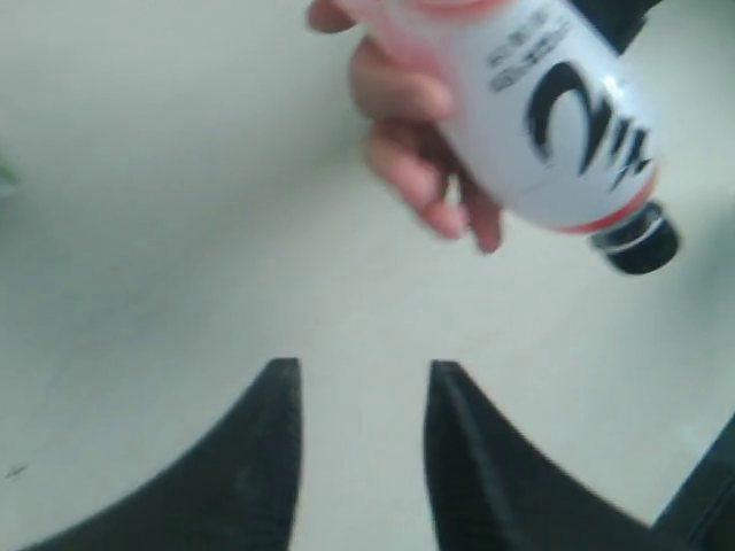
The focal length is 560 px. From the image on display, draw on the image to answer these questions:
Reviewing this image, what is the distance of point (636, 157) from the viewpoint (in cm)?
17.5

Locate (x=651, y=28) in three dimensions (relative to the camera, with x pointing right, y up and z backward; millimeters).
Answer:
(224, 173, -446)

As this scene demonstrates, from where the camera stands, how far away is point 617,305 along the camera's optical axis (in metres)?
0.416

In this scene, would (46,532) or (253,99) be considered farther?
(253,99)

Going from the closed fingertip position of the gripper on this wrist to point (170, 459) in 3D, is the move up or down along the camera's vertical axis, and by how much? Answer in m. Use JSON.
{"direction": "down", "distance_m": 0.075}

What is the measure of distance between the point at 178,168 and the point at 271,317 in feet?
0.309

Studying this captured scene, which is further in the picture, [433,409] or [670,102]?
[670,102]

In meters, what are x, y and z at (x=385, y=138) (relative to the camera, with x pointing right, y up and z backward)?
(0.007, 0.039, -0.196)

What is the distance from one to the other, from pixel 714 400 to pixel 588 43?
39.6cm

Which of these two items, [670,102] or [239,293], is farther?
[670,102]

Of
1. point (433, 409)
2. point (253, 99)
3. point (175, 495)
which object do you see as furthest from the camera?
point (253, 99)

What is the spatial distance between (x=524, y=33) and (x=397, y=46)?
0.123 ft

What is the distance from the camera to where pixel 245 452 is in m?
0.080

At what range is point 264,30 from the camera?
12.71 inches

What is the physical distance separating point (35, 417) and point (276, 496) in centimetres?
23.0

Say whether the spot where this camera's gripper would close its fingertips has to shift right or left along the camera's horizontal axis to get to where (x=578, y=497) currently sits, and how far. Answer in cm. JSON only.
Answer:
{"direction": "right", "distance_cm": 2.5}

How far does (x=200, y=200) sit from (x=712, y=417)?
1.378 feet

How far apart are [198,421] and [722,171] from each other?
44.8 cm

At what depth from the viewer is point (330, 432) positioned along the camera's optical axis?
1.064 ft

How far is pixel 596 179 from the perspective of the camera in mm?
176

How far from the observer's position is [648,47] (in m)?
0.443

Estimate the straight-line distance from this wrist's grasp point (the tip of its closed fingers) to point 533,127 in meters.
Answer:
0.098

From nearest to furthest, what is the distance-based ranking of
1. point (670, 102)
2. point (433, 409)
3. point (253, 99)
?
point (433, 409), point (253, 99), point (670, 102)

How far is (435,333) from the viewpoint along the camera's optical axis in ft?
1.165

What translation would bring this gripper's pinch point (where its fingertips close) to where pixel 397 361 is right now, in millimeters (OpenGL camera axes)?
(18, -36, -224)

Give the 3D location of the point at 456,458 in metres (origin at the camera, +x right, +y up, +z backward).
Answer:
(0.015, -0.033, -0.091)

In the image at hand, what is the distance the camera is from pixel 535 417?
15.01 inches
